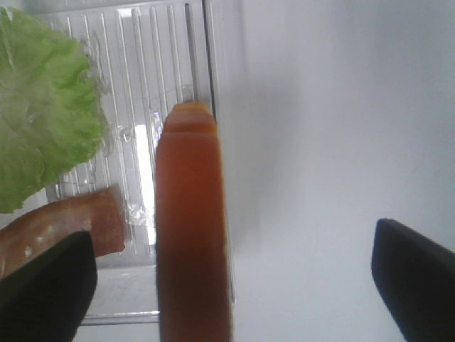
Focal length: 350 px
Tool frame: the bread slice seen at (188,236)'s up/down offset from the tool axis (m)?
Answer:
0.020m up
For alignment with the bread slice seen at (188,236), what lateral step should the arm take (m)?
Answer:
0.011m left
